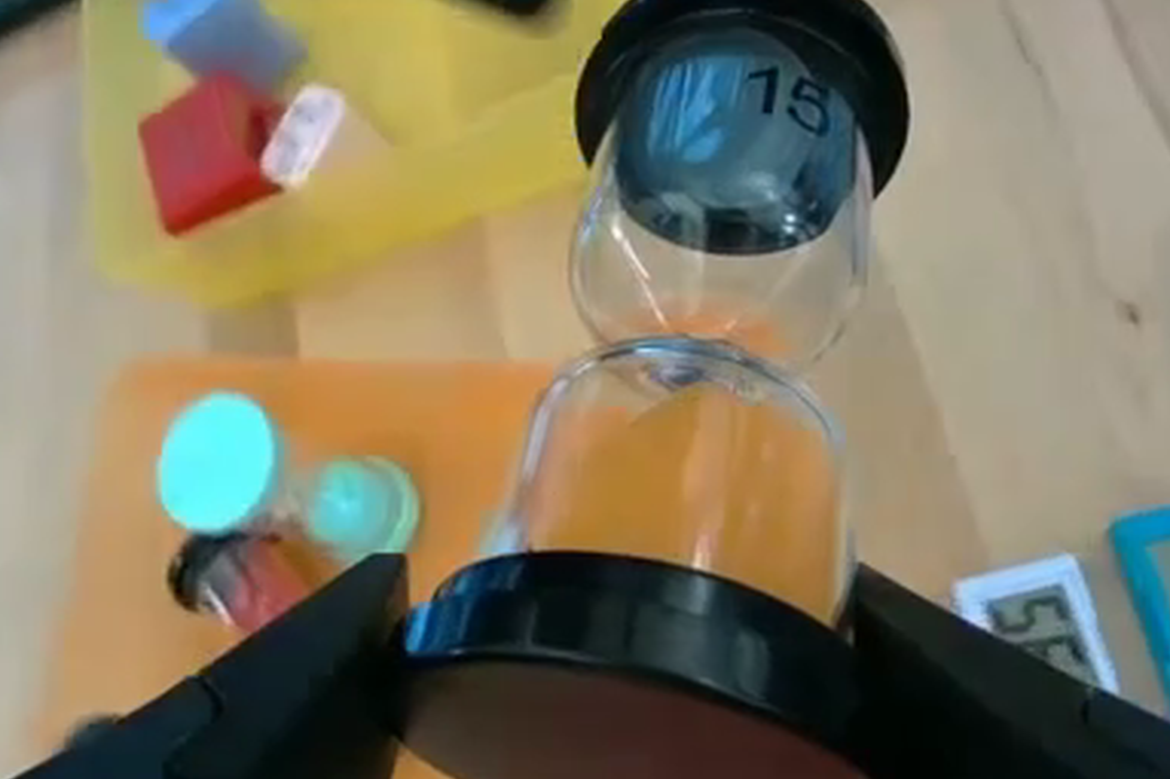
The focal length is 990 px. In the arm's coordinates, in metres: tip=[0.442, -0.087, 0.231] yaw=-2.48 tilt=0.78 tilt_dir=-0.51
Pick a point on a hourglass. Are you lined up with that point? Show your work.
Hourglass: pixel (704, 389)
Going straight down, the gripper lands at: (604, 601)
Offset right in the picture ≈ 0.016 m
Offset up in the picture ≈ 0.016 m
Picture right, in the arm's axes = (cos(yaw), sin(yaw)) = (cos(-2.48), sin(-2.48)) = (-0.789, -0.614)
Picture up, in the arm's axes = (-sin(yaw), cos(yaw)) = (0.614, -0.789)
Move = offset right × picture right + offset up × picture up = 0.016 × (-0.789, -0.614) + 0.016 × (0.614, -0.789) = (-0.003, -0.022) m
Target = tip + move = (0.442, -0.087) + (-0.003, -0.022) = (0.439, -0.109) m
Length of the move = √((-0.003)² + (-0.022)²) = 0.022 m
Lined up (within 0.02 m)? 0.022 ≥ 0.02, so no
